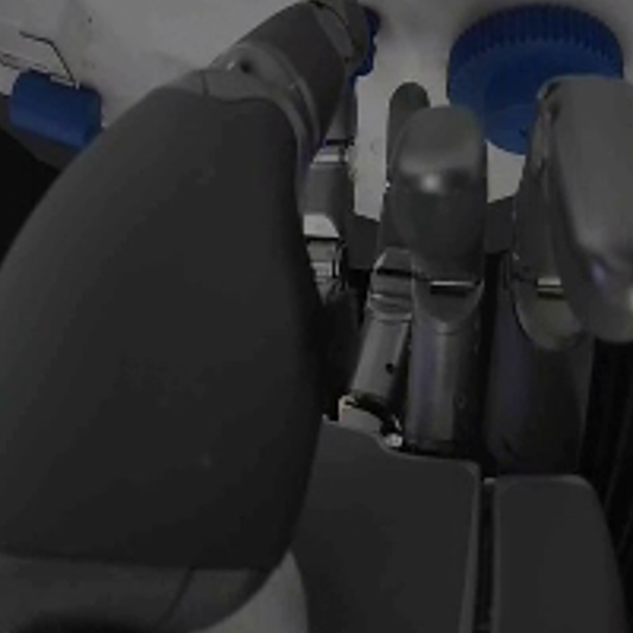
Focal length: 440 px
**Question:** Along the viewing direction, how far away is the blue knob at [533, 68]? Don't guess: give "not visible" if it isn't shown.
**Answer:** Around 11.9cm.

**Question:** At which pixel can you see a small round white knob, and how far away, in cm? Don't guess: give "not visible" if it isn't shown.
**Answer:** not visible

